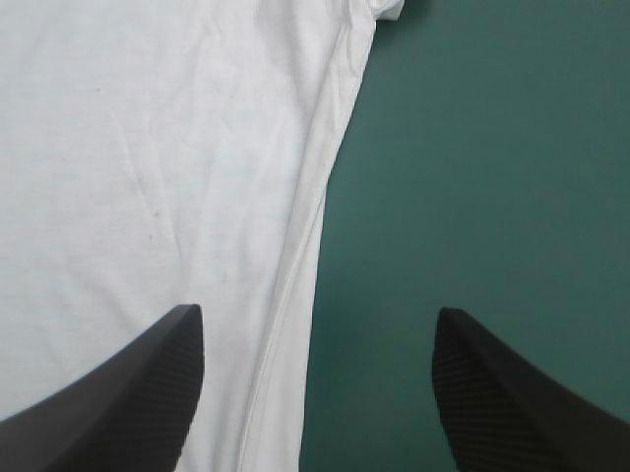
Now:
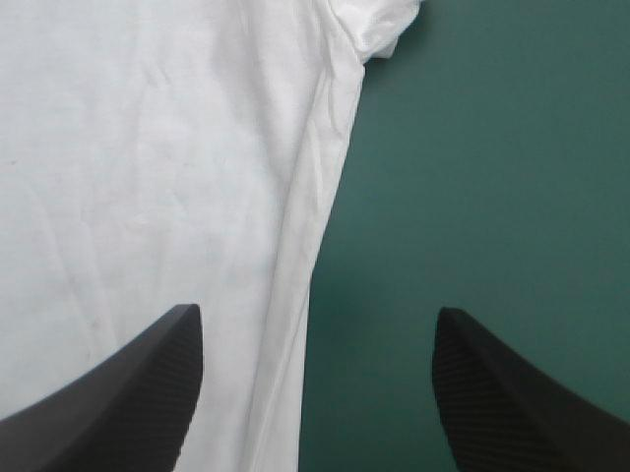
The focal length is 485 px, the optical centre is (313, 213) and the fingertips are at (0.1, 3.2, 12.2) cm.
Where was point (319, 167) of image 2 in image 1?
[337, 98]
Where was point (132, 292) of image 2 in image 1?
[186, 192]
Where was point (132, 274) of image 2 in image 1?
[187, 178]
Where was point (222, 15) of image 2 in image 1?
out of view
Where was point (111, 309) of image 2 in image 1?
[170, 204]
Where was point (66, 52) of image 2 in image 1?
[142, 8]
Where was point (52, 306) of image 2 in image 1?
[124, 199]
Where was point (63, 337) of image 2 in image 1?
[132, 223]
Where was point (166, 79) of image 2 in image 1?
[220, 31]
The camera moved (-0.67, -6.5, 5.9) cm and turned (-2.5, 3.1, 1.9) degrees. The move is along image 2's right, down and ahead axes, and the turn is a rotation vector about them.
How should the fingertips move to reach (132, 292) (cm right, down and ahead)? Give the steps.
In image 1: (186, 192)
Lens distortion: small
Corrected for the turn = (186, 192) rotated by (2.5, -3.1, -1.9) degrees = (156, 175)
Parallax in y = 175 - 292 = -117 px
Pixels from centre = 175 - 213 = -38 px
Depth = (focal length * move down - pixels from centre * move ahead) / parallax = (485 * (-6.5) - (-38) * 5.9) / (-117) = (-3152.5 - (-224.2)) / (-117) = -2928.3 / (-117) = 25.0 cm
Right of the camera = (x - centre x) * depth / focal length = (132 - 313) * 25.0 / 485 = -9.3 cm
Down from the camera = (y - centre y) * depth / focal length = (292 - 213) * 25.0 / 485 = 4.1 cm
Offset = (right, down, depth) - fingertips = (-9.3, 4.1, 25.0) - (0.1, 3.2, 12.2) = (-9.4, 0.9, 12.8) cm
Between the fingers? no
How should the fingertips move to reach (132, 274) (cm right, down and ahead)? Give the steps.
In image 1: (187, 178)
Lens distortion: small
Corrected for the turn = (187, 178) rotated by (2.5, -3.1, -1.9) degrees = (157, 161)
Parallax in y = 161 - 274 = -113 px
Pixels from centre = 161 - 213 = -52 px
Depth = (focal length * move down - pixels from centre * move ahead) / parallax = (485 * (-6.5) - (-52) * 5.9) / (-113) = (-3152.5 - (-306.8)) / (-113) = -2845.7 / (-113) = 25.2 cm
Right of the camera = (x - centre x) * depth / focal length = (132 - 313) * 25.2 / 485 = -9.4 cm
Down from the camera = (y - centre y) * depth / focal length = (274 - 213) * 25.2 / 485 = 3.2 cm
Offset = (right, down, depth) - fingertips = (-9.4, 3.2, 25.2) - (0.1, 3.2, 12.2) = (-9.5, 0.0, 13.0) cm
Between the fingers? no
